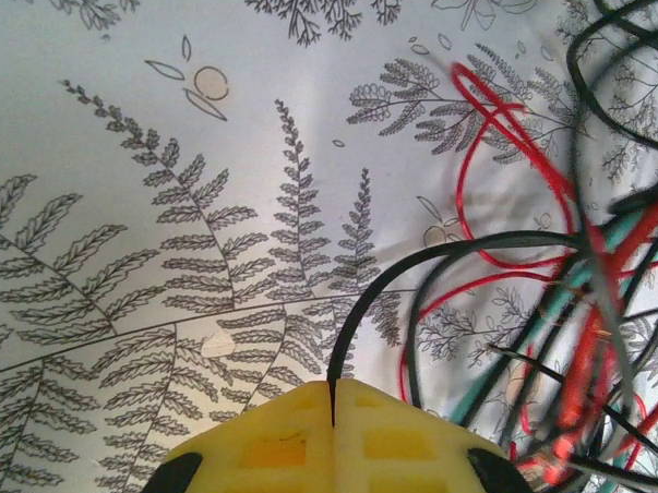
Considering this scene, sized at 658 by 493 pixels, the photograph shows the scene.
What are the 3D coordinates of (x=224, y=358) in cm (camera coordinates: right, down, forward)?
(-2.4, 2.5, 9.6)

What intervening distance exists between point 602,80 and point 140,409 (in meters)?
0.192

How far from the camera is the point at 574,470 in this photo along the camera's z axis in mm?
150

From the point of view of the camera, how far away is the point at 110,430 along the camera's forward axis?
0.279 ft

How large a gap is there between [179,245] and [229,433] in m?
0.041

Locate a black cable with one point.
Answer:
(356, 313)

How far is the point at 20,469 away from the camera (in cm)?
7.8

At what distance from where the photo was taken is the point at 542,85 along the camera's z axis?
0.147m

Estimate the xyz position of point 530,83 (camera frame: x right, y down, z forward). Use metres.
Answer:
(0.068, -0.055, 0.143)

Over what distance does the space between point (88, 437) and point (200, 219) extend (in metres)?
0.049

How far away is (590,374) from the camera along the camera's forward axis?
6.16 inches

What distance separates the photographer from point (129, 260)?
0.282 feet

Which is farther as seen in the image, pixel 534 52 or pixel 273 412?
pixel 534 52

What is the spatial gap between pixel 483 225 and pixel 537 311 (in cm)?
4.1

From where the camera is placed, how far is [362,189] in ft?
0.369

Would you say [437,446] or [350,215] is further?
[350,215]

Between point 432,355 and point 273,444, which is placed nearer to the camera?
point 273,444

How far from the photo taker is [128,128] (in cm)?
8.5
